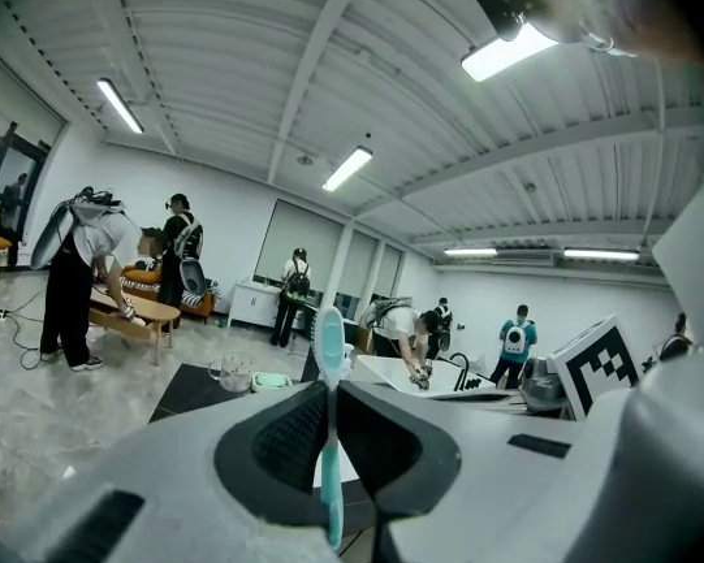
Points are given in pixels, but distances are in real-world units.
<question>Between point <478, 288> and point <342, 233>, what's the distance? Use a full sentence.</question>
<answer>distance from point <478, 288> to point <342, 233> is roughly 3.64m</answer>
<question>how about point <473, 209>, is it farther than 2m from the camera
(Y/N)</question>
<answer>Y</answer>
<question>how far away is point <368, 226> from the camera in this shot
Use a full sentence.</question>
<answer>From the lens, point <368, 226> is about 4.70m away.</answer>
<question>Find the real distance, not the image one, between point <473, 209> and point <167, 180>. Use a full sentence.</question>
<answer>The segment joining point <473, 209> and point <167, 180> has a length of 5.46m.</answer>
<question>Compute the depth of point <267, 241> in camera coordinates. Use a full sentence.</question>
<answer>The distance from the camera to point <267, 241> is 3.67m.</answer>
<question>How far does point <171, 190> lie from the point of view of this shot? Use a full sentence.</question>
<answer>Point <171, 190> lies at roughly 2.58m from the camera.</answer>
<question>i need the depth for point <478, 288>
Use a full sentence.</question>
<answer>The depth at point <478, 288> is 4.63m.</answer>
